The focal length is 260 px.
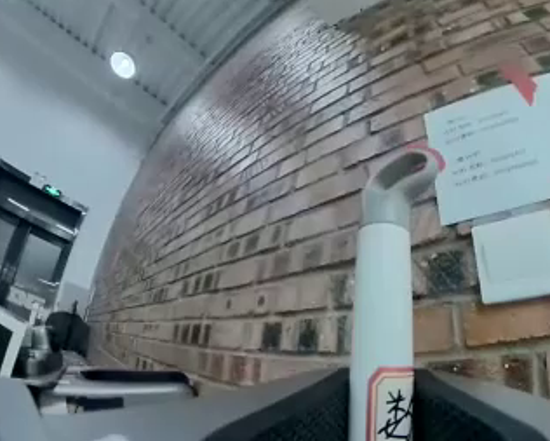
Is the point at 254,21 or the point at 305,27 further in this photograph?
the point at 254,21

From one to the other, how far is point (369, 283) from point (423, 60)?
54.2 cm

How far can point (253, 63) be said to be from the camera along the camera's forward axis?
1727 millimetres

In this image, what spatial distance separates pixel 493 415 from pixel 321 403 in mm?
55

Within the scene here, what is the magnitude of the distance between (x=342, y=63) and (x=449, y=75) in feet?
1.30

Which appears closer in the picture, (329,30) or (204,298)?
(204,298)

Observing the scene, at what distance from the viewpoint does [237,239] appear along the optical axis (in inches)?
24.97

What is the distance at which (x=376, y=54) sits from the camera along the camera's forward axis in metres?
0.57

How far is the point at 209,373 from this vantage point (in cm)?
50.6

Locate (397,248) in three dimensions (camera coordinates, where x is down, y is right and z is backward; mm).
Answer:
(11, 48, -97)

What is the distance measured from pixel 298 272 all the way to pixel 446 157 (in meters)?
0.28

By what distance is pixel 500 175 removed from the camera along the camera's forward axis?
22.3 centimetres

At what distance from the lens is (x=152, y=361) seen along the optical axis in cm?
78.5

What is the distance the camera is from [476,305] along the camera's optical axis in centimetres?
19.3

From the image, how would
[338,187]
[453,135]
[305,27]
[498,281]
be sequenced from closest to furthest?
[498,281], [453,135], [338,187], [305,27]

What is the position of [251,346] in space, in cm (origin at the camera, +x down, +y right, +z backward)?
(20.7, -4.9, -43.6)

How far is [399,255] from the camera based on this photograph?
96 mm

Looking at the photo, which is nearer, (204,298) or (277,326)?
(277,326)

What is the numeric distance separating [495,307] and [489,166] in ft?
0.57

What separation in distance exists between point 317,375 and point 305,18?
1.93 metres

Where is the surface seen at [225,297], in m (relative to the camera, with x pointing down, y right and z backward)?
(0.157, -0.108, -0.568)

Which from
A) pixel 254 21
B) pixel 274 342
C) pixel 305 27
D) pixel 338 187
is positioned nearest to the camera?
pixel 274 342

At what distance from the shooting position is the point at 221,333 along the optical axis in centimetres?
52.5
